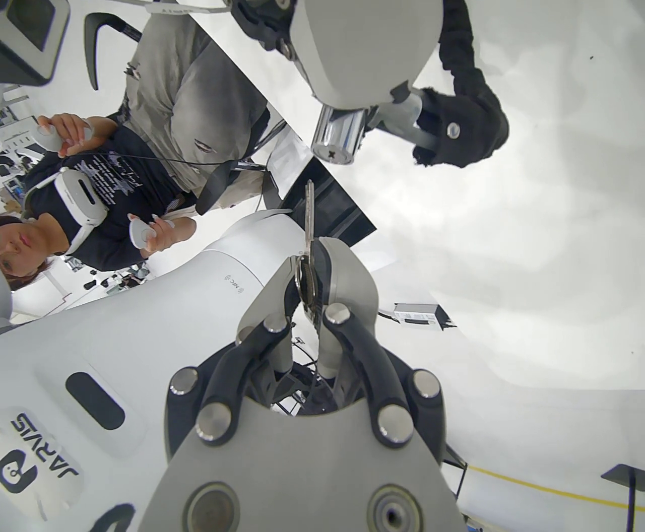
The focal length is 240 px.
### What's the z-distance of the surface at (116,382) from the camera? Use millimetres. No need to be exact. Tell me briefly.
244 mm from the camera.

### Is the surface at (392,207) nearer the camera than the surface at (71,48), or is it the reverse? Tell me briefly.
That would be the surface at (392,207).

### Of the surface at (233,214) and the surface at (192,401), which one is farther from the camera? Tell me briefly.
The surface at (233,214), I'd say.

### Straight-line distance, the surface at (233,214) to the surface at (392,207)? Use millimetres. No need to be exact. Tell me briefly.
1781 mm or so.

